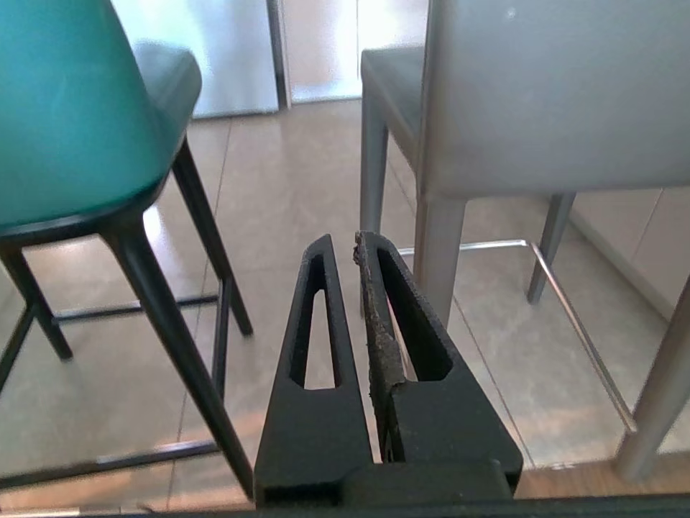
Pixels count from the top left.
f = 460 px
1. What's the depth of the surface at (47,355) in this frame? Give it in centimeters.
98.7 cm
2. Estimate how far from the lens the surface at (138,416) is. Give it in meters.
0.865 m
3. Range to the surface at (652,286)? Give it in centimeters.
98.4 cm
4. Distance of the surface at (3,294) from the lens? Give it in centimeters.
112.6 cm
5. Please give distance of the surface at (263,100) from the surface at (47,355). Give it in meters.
1.483 m
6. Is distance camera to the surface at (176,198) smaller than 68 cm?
no
